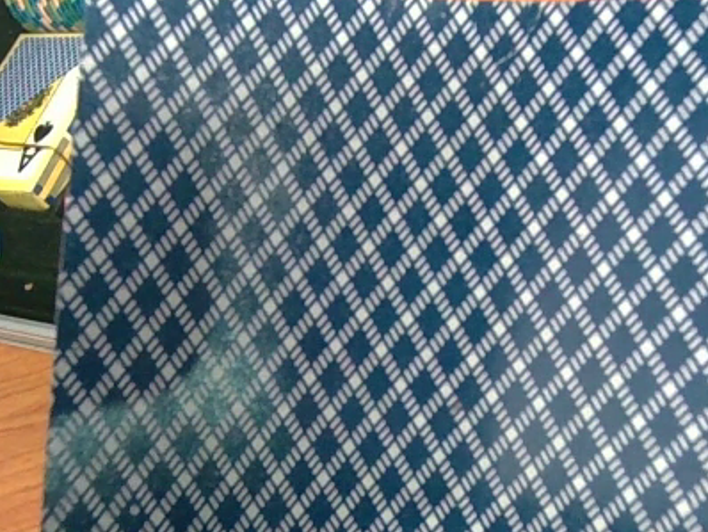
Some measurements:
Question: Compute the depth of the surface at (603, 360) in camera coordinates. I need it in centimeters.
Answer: 5.6

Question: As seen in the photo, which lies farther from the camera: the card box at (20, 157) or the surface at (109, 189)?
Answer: card box at (20, 157)

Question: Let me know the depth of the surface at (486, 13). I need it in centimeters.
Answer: 5.9

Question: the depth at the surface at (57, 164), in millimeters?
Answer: 299

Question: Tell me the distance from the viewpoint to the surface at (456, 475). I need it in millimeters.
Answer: 58

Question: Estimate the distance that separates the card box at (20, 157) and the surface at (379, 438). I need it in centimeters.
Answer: 28.8

